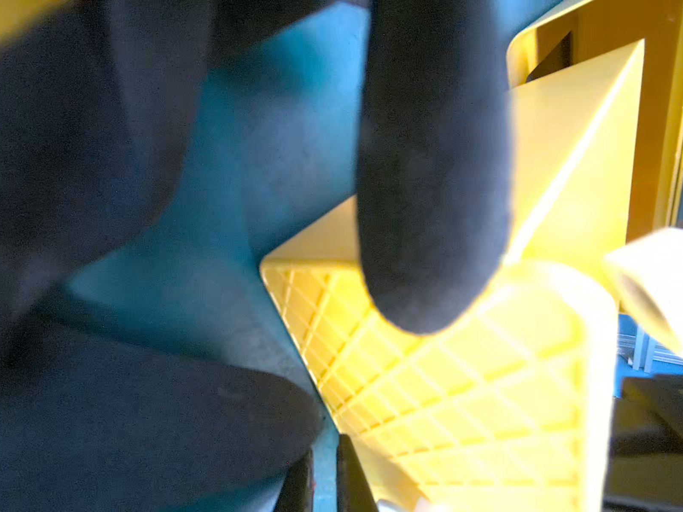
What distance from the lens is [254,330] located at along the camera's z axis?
0.08m

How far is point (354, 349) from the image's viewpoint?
7.3 centimetres

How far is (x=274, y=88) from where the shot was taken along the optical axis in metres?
0.08

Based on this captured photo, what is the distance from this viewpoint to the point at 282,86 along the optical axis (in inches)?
3.07

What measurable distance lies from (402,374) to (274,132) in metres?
0.07

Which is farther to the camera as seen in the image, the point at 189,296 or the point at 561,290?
the point at 189,296

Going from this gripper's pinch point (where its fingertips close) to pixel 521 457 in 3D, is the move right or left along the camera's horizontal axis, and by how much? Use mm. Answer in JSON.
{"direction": "right", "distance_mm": 44}

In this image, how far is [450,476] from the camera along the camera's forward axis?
0.08 metres

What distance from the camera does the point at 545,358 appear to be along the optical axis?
1.87 inches

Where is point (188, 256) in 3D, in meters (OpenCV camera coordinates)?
(-0.036, 0.000, 0.064)

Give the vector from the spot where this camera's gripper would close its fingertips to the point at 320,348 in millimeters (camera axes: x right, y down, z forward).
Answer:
(0, -31, -11)

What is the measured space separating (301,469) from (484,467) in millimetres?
46

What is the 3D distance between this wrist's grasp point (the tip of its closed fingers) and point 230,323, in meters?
0.05

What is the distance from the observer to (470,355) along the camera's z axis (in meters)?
0.06

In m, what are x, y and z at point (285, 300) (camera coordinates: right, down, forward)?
(-0.016, 0.012, 0.078)

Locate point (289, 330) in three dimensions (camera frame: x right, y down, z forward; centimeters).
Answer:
(-1.6, 2.2, 8.6)

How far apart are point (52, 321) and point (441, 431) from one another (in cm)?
8.5

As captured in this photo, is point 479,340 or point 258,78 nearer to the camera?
point 479,340

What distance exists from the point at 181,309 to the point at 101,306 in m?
0.01

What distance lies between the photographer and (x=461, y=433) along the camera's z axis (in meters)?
0.07

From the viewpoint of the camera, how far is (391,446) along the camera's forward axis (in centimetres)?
8.4
